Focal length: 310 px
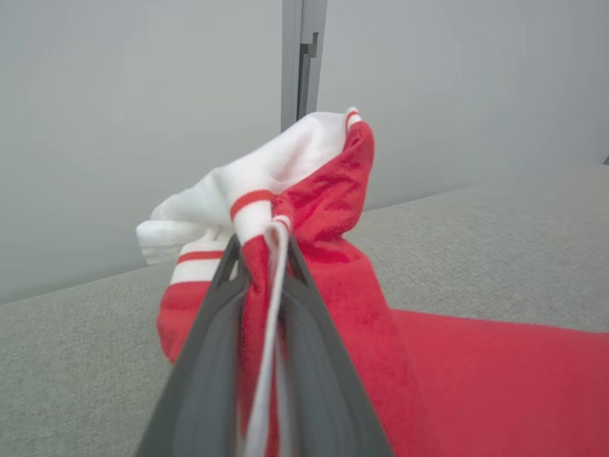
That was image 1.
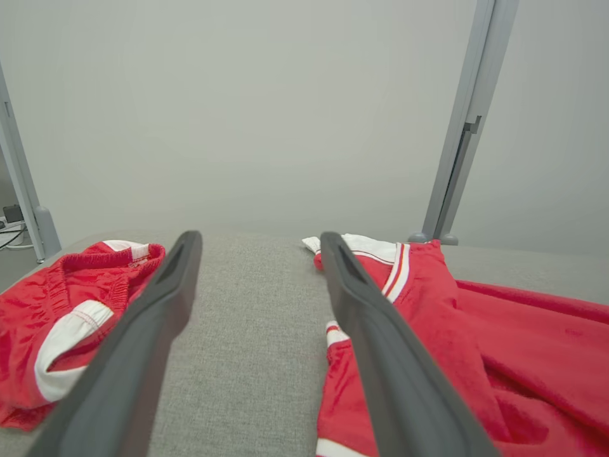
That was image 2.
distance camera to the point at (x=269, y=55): 58.5 cm
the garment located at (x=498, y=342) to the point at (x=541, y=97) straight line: 57.1 cm
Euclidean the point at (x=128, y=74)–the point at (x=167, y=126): 12.7 cm
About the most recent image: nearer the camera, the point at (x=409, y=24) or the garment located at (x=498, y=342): The garment located at (x=498, y=342)
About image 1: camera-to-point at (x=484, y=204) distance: 39.1 cm
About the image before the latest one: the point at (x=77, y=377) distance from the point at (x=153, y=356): 5.0 cm
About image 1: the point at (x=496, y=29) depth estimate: 55.4 cm
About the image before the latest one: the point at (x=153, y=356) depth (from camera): 20.8 cm
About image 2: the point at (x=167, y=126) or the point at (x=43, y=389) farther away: The point at (x=167, y=126)
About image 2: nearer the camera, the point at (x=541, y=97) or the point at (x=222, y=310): The point at (x=222, y=310)
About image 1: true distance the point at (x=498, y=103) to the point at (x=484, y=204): 39.9 cm
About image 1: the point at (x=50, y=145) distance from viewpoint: 38.9 cm
